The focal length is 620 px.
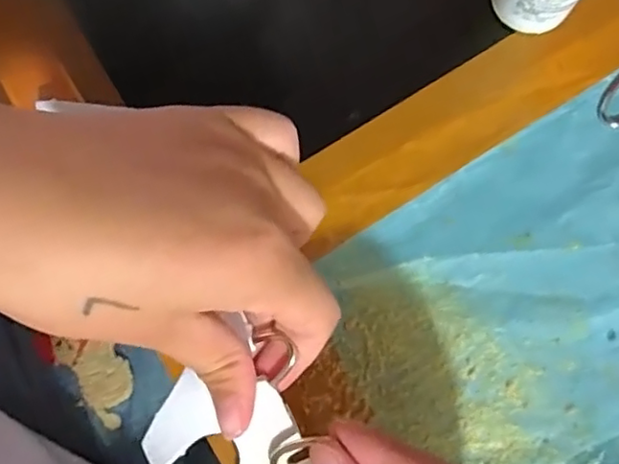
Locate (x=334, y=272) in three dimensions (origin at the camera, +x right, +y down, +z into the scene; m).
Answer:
(0.011, 0.018, 0.277)

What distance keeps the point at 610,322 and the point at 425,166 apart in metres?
0.106

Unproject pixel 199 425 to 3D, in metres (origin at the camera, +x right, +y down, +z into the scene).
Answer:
(-0.039, 0.069, 0.219)

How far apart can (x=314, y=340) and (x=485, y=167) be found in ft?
0.447

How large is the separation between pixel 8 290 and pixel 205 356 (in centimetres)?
6.5

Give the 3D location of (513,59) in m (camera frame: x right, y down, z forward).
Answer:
(0.098, -0.083, 0.306)

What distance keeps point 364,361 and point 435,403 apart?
3.4cm

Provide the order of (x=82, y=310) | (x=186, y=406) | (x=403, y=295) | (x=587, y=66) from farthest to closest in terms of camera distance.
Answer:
1. (x=587, y=66)
2. (x=403, y=295)
3. (x=186, y=406)
4. (x=82, y=310)

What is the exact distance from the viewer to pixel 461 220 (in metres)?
0.287

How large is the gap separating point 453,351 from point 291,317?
0.357 ft

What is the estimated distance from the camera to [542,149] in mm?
296

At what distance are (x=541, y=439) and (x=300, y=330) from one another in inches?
5.32

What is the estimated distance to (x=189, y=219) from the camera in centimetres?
16.3

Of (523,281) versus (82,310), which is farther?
(523,281)

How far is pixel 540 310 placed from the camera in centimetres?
27.8

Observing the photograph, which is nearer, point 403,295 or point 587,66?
point 403,295

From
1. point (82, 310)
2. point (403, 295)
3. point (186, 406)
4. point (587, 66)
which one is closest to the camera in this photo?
point (82, 310)

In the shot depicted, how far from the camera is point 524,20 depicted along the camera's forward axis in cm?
30.0

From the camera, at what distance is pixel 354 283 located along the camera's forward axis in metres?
0.278

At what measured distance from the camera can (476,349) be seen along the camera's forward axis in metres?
0.272

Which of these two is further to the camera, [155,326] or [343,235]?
[343,235]

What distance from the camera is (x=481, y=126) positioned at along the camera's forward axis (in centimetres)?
29.7

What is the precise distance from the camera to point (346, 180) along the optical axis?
0.289 m
